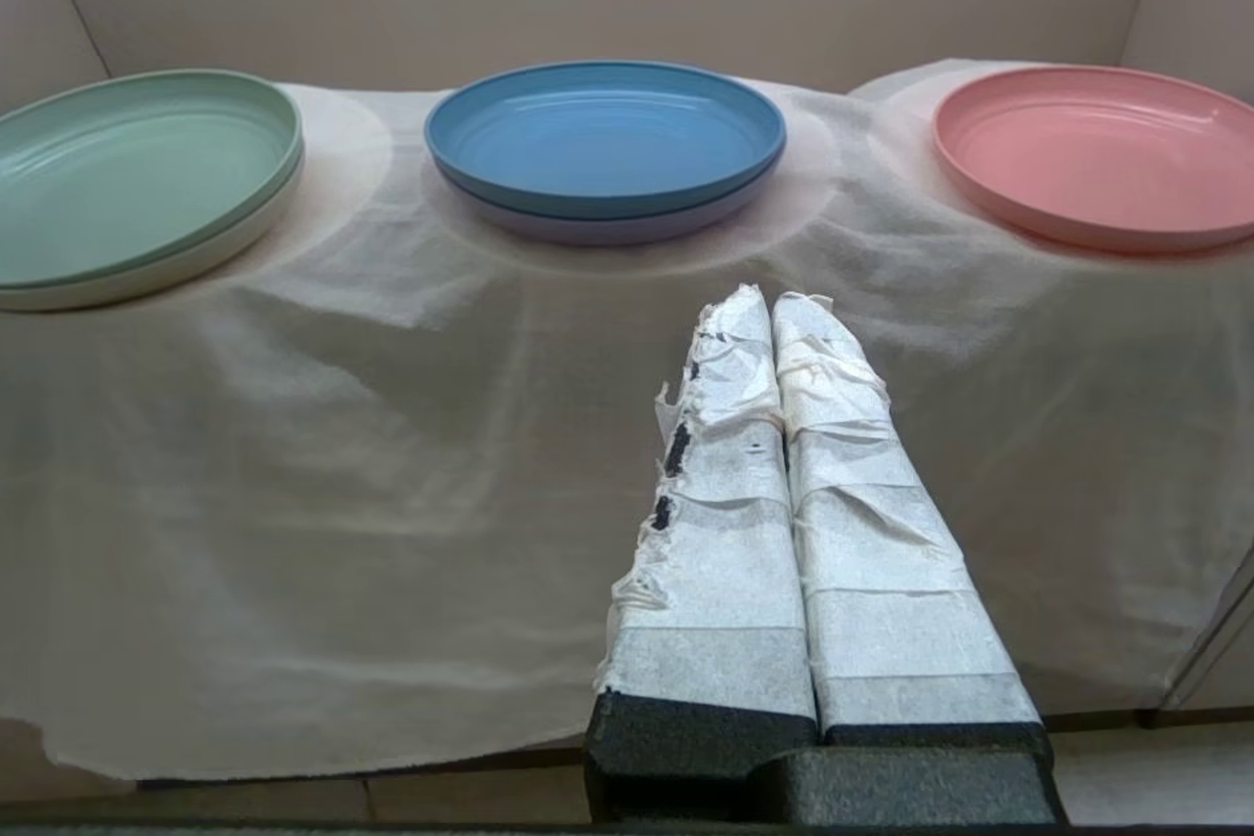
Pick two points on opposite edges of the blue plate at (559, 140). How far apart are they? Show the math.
Actual span ≈ 19.2 cm
Edges: (426, 140), (784, 140)
Apparent span = 784 − 426 = 358 px
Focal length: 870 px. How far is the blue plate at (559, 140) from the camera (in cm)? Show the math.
Depth = focal length × actual span / apparent span = 870 × 19.2 / 358 = 46.7 cm
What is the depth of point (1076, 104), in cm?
55.0
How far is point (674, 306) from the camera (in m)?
0.416
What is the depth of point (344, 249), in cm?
43.3
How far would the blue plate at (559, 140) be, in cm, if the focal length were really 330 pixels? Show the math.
Depth = focal length × actual span / apparent span = 330 × 19.2 / 358 = 17.7 cm
